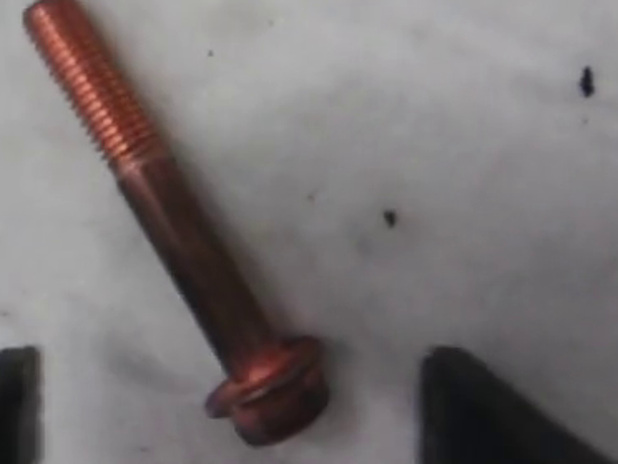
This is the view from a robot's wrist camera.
Q: depth from camera for point [485, 162]
Answer in millimetres. Reply in plain English.
A: Around 125 millimetres.
Q: From the camera, how far is point [382, 358] in millimetres? Reply in plain English.
A: Around 136 millimetres.
Q: Find the distance between the bolt seen at [173, 222] and the camera. Answer in millimetres. Reply in plain English.
A: I'd estimate 125 millimetres.
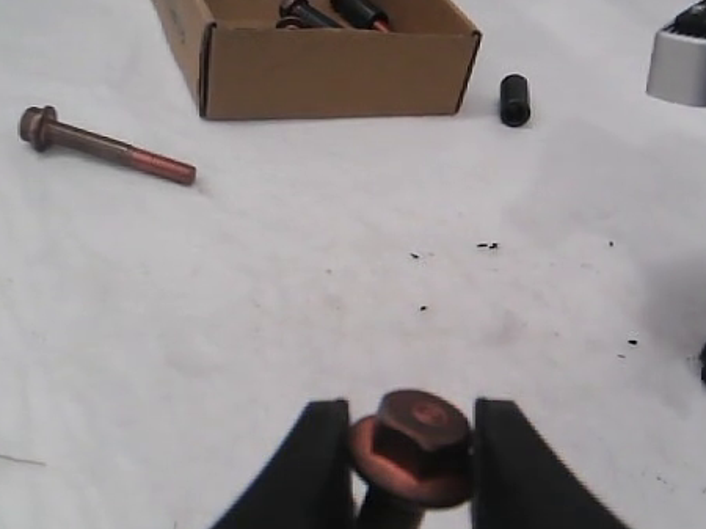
Q: depth from camera for point [477, 62]
Answer in millimetres. Reply in plain English.
A: Around 505 millimetres.
Q: From the camera, how far is the loose black sleeve seen at [513, 98] in millimetres? Reply in plain English.
A: Around 445 millimetres.
Q: Find the distance between the copper bolt seen at [388, 523] and the camera. Answer in millimetres. Reply in plain English.
A: I'd estimate 112 millimetres.
